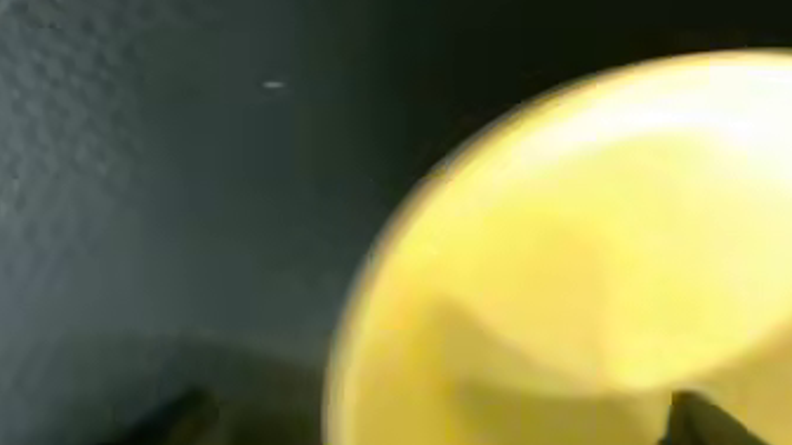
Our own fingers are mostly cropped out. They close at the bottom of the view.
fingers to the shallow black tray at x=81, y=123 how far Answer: about 11.0 centimeters
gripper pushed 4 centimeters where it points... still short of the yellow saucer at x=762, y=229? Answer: yes
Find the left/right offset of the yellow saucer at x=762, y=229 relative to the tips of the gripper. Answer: right by 6.7 centimeters
